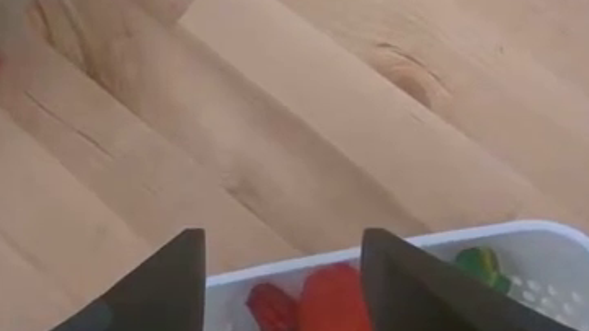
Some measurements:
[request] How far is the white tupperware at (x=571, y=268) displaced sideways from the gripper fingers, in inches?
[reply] right: 3.7 inches
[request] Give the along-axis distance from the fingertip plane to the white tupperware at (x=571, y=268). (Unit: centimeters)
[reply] 4.5 centimeters
